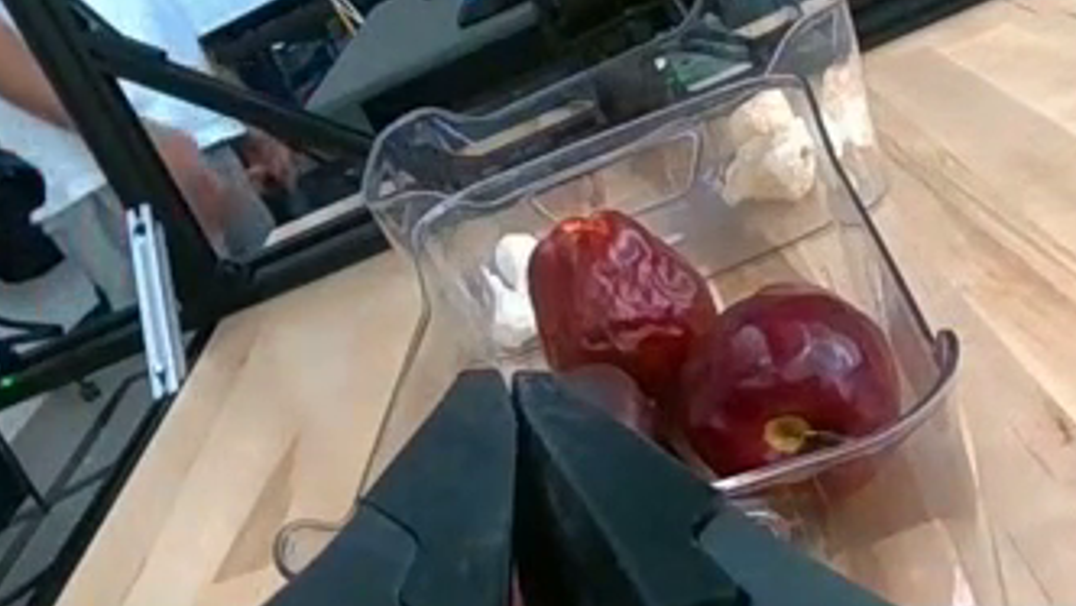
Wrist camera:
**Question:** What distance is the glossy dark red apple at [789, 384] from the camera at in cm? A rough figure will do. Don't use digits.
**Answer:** Thirty-two centimetres.

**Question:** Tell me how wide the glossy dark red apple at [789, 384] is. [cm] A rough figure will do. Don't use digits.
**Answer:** Seven centimetres.

